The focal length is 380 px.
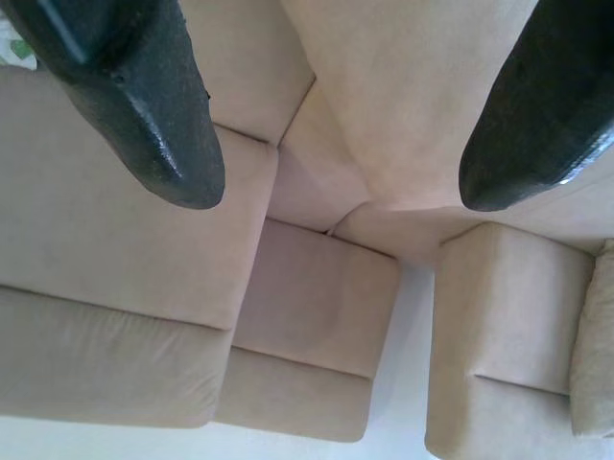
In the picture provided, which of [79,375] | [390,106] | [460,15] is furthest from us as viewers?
[79,375]

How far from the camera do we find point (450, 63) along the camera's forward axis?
43.3 centimetres

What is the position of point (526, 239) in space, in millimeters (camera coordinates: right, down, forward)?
(553, 6, 1010)

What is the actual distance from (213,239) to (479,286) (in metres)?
0.658

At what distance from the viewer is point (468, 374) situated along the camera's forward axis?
0.952 m

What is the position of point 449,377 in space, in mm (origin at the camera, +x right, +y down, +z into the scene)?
(343, 354, 978)

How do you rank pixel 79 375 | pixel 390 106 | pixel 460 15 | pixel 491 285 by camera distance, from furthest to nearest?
1. pixel 491 285
2. pixel 79 375
3. pixel 390 106
4. pixel 460 15

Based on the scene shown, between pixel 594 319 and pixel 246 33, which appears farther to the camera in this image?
pixel 594 319

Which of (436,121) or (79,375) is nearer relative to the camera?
(436,121)

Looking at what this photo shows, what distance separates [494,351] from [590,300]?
297 millimetres

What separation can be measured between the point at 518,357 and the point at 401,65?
843 mm

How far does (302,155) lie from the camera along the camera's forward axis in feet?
2.921

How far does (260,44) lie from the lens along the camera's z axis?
60.5 centimetres

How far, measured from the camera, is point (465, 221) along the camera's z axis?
1.042 meters

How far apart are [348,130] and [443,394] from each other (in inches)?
29.02

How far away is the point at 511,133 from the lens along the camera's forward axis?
0.260 feet

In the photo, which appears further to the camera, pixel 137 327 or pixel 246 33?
pixel 137 327

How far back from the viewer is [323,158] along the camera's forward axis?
0.883 m

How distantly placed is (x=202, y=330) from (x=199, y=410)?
0.523 ft

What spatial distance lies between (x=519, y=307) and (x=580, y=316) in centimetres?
19.5

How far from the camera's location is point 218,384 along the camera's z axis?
31.22 inches

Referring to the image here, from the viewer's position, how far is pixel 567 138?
0.214 ft

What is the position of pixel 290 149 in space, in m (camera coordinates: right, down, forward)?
(-0.052, -0.199, 0.878)
